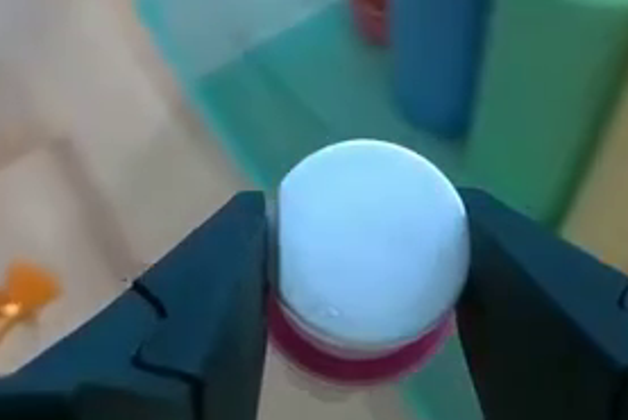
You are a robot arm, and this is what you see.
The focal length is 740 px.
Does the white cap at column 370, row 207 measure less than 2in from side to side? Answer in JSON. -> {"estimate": true}
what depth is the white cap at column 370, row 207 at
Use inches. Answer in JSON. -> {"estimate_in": 3.7}
